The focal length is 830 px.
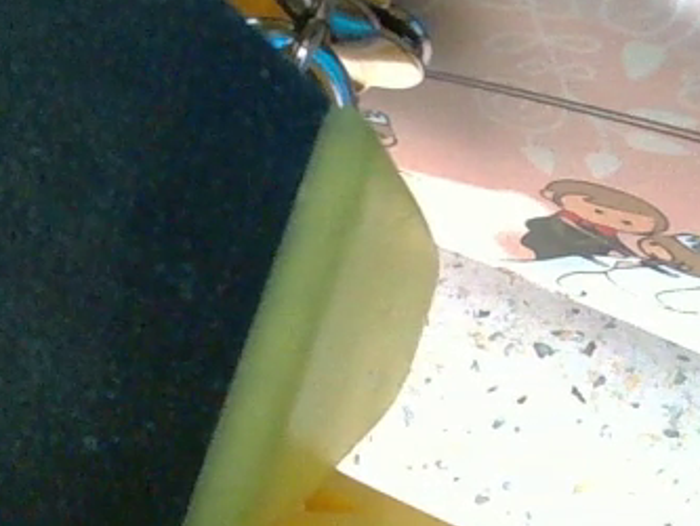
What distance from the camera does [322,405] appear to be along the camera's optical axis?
63mm

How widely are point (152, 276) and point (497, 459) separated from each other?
0.500 feet

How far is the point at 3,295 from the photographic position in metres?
0.04

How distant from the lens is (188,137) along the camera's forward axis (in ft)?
0.15

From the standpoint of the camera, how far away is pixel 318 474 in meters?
0.07

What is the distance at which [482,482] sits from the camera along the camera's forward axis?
0.613 ft

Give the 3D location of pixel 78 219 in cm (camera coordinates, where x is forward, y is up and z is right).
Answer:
(4.4, 0.2, -1.5)

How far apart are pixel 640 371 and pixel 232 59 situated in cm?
16.2

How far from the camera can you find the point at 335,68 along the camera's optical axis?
0.09 m

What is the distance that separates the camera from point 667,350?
0.19m

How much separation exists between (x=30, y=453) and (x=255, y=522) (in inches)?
0.77

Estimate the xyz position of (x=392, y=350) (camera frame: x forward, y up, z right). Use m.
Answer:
(0.079, -0.008, 0.004)

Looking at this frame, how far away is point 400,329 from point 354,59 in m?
0.03

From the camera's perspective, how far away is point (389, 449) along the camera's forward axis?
0.611 ft
